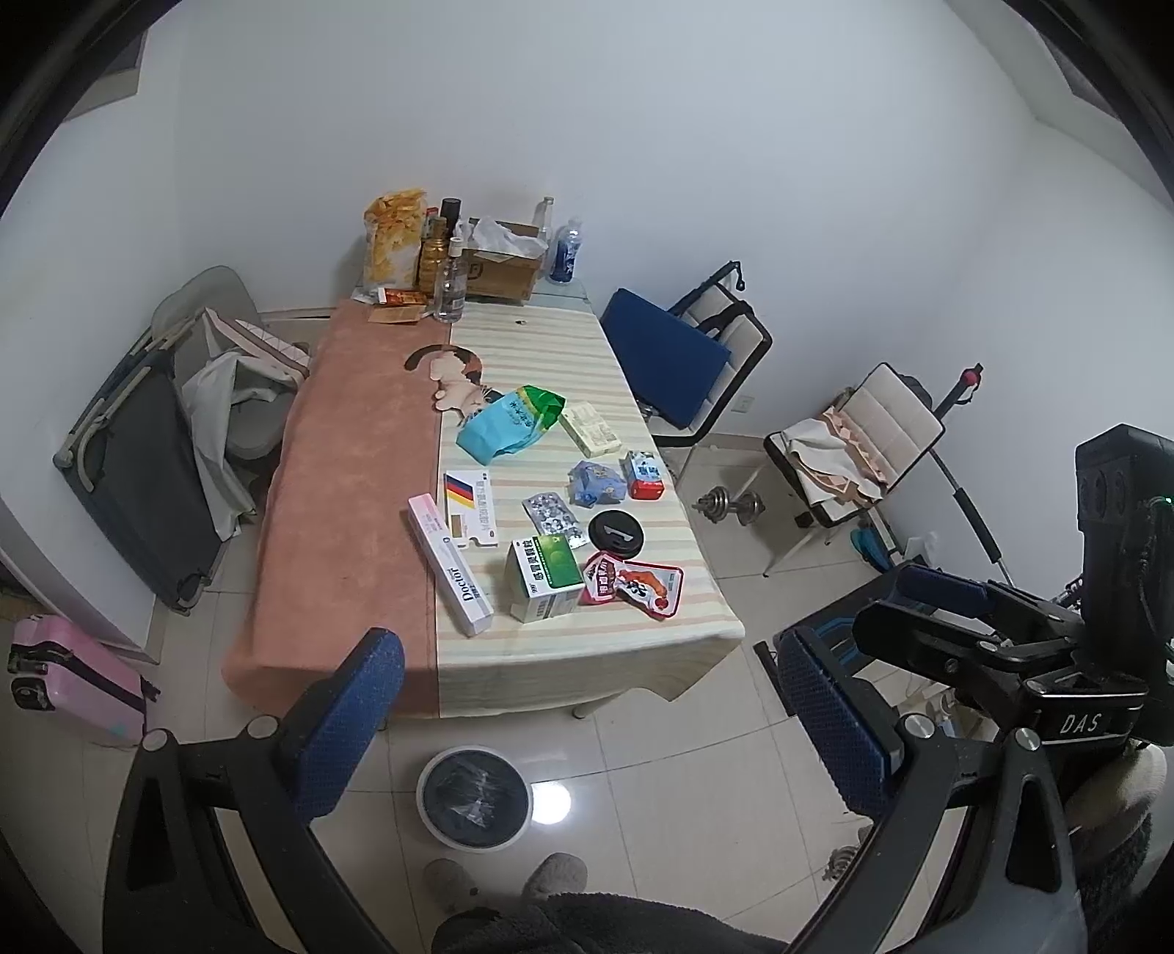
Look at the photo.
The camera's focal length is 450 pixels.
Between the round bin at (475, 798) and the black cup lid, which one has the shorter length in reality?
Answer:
The black cup lid.
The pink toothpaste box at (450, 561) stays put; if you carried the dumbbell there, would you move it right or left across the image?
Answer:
Left.
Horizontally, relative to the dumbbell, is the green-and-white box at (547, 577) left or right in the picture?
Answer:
Left.
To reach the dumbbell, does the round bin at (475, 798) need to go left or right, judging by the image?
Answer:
Right.
